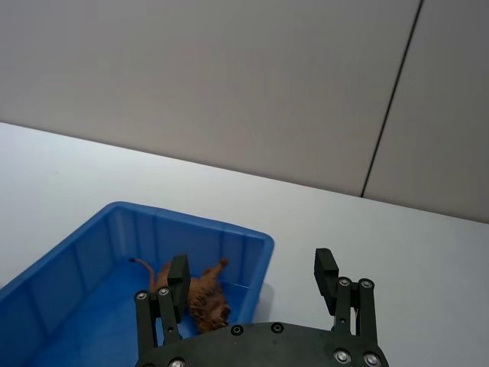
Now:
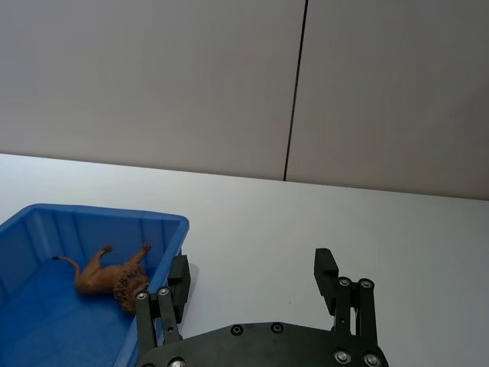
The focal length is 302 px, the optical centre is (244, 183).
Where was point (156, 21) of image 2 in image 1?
[246, 17]
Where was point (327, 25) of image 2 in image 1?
[443, 28]
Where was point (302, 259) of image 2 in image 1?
[389, 296]
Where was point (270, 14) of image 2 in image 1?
[375, 13]
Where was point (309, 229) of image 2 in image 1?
[394, 260]
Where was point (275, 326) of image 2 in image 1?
on the gripper
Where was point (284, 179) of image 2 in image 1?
[362, 195]
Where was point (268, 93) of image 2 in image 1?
[359, 102]
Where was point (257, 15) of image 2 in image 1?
[360, 15]
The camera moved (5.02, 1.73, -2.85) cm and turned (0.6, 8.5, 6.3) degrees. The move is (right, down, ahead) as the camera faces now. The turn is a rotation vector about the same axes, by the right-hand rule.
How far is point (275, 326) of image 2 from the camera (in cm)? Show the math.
In image 1: it moves with the camera, so can't triangulate
Depth: about 11.2 cm
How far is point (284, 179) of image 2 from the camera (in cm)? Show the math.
In image 1: (362, 195)
Lens distortion: small
Corrected for the turn = (362, 195) rotated by (-0.6, -8.5, -6.3) degrees = (314, 188)
Parallax in x = 314 - 284 = 30 px
Pixels from centre = 314 - 244 = 70 px
Depth = (focal length * move right - pixels from centre * move ahead) / parallax = (302 * 5.02 - 70 * (-2.85)) / 30 = (1516.04 - (-199.5)) / 30 = 1715.54 / 30 = 57.2 cm
